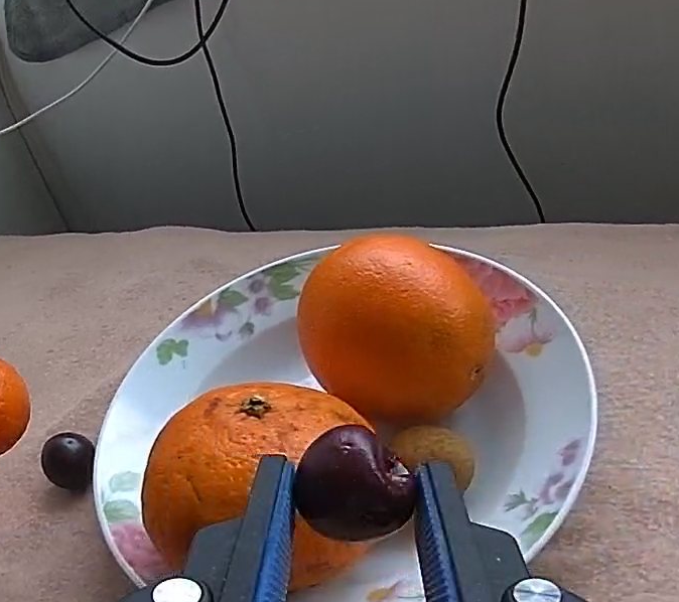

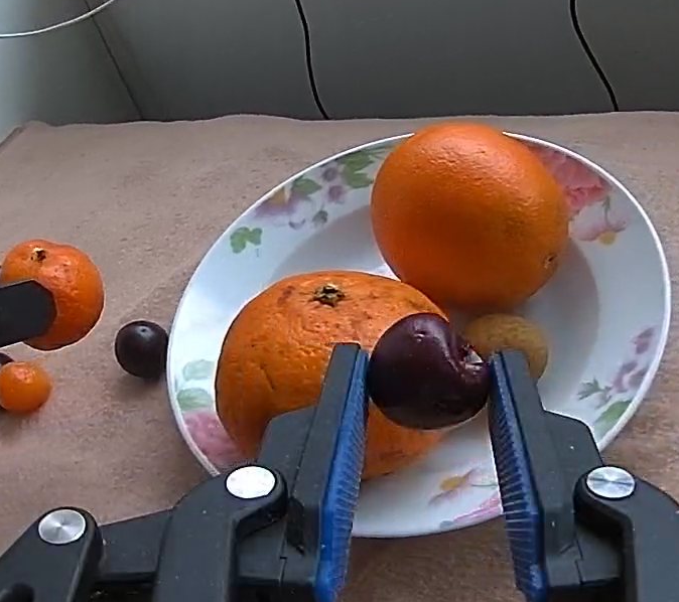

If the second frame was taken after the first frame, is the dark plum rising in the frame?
Yes
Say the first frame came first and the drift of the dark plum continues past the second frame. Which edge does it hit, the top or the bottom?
The top
